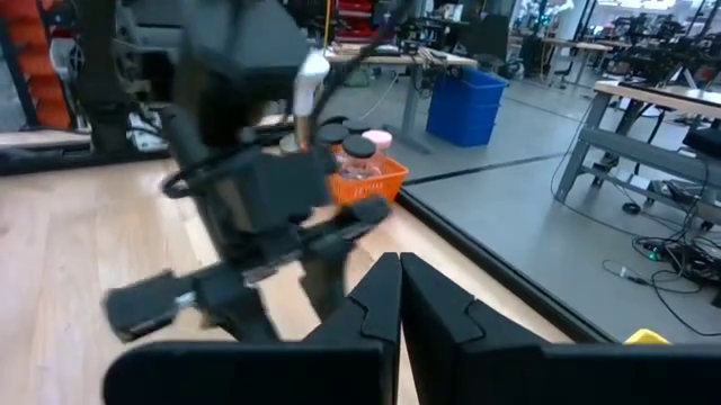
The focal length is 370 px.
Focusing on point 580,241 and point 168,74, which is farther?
point 580,241

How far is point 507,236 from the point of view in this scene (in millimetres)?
2140

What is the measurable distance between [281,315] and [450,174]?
102.34 inches

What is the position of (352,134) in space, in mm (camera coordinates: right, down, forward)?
(-16, -105, 555)

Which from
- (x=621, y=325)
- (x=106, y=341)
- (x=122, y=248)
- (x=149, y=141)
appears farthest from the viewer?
(x=621, y=325)

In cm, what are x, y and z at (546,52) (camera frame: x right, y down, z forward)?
(267.8, -220.6, 527.0)

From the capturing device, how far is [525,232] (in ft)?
7.217

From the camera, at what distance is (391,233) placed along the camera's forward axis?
0.504 metres

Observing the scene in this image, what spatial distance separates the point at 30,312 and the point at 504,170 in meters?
3.075

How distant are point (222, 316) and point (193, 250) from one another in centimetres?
25.5

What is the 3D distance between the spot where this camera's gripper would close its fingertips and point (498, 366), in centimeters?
6.5

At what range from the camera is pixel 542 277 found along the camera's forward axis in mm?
1845

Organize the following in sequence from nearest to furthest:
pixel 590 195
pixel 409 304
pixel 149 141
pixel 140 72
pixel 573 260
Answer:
pixel 409 304, pixel 140 72, pixel 149 141, pixel 573 260, pixel 590 195

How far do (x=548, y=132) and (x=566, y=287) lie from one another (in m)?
2.809

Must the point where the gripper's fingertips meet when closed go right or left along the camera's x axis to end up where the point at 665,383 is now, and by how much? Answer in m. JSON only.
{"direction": "right", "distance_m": 0.019}

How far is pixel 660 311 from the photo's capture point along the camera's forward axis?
1.708m

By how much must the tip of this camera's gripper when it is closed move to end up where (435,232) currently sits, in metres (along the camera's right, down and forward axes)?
(0.092, 0.022, 0.409)

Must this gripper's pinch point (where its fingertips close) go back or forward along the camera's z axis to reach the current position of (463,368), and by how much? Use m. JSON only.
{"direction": "back", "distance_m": 0.054}

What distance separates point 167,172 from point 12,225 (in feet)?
0.657

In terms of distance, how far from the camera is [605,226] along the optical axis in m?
2.374

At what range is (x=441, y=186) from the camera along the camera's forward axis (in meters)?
2.630

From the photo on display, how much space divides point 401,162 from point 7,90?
8.099 ft

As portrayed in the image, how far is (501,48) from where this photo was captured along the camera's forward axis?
198.28 inches

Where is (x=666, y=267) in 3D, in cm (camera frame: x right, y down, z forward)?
(170.5, 35.7, 203.1)

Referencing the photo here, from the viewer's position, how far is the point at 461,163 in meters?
3.023

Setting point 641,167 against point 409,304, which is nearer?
point 409,304

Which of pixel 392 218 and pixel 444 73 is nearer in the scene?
pixel 392 218
